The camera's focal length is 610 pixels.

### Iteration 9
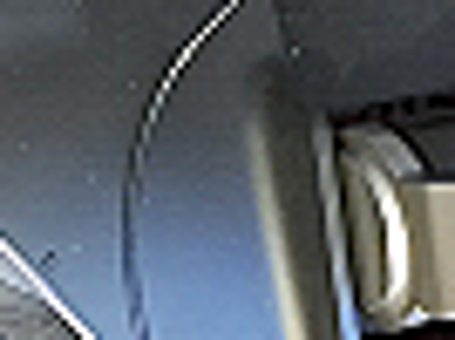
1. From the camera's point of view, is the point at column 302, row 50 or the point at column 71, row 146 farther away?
The point at column 302, row 50.

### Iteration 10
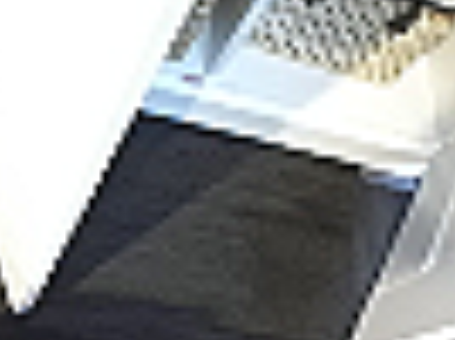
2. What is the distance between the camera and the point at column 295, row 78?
~92.7 centimetres.
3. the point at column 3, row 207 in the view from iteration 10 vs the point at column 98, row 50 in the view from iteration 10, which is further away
The point at column 3, row 207 in the view from iteration 10.

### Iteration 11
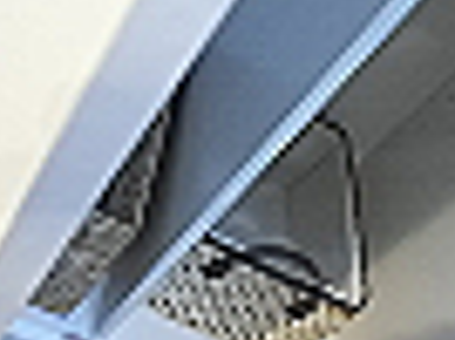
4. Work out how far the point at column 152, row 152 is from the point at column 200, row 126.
~9.2 centimetres.
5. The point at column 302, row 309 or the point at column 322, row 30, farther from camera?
The point at column 302, row 309.
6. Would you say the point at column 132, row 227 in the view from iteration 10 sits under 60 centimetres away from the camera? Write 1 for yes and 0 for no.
0
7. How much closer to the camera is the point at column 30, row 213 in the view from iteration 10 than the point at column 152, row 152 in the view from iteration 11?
28.7 centimetres.
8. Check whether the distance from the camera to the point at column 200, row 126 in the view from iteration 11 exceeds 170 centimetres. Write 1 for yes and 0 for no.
0
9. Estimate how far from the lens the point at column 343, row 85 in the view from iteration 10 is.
~96.5 centimetres.
